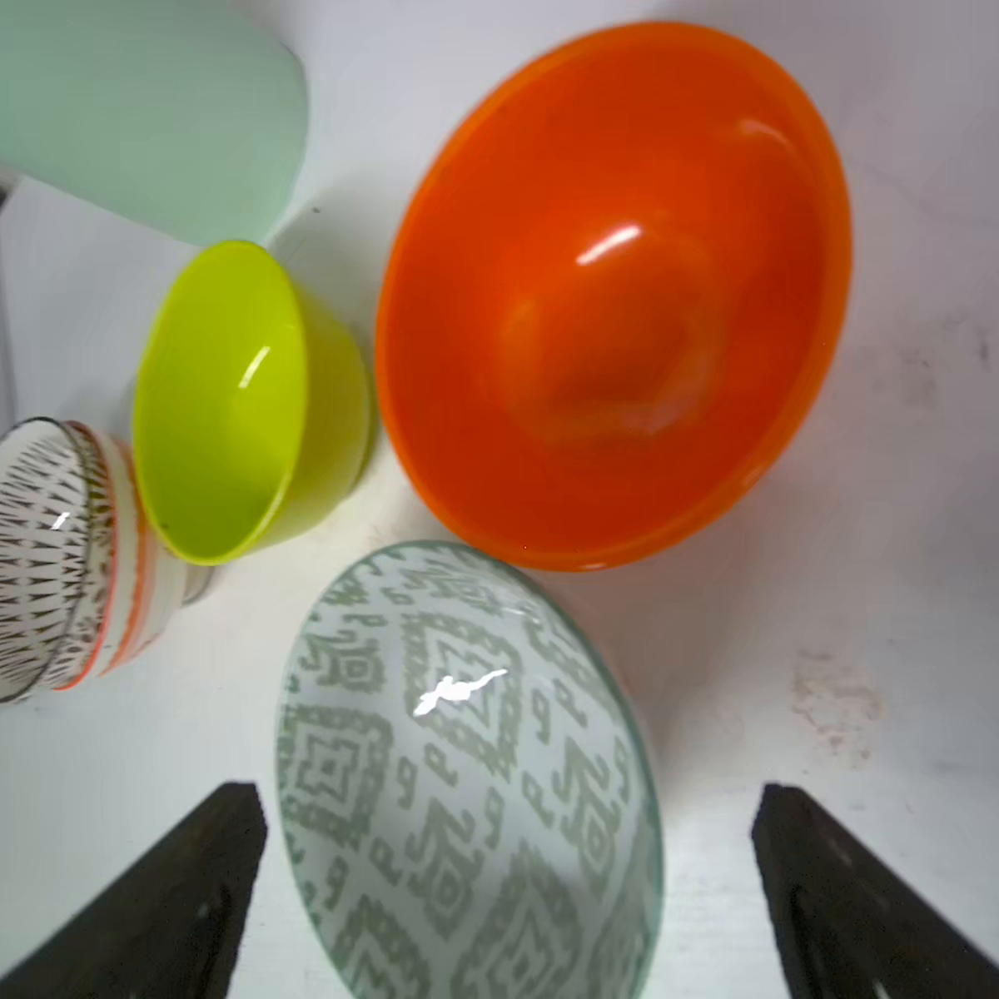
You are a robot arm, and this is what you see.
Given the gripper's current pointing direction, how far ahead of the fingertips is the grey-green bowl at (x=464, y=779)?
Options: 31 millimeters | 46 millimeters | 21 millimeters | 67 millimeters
67 millimeters
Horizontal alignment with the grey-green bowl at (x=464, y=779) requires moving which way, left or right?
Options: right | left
left
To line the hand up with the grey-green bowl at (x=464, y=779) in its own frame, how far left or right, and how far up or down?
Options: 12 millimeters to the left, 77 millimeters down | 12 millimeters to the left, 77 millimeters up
12 millimeters to the left, 77 millimeters down
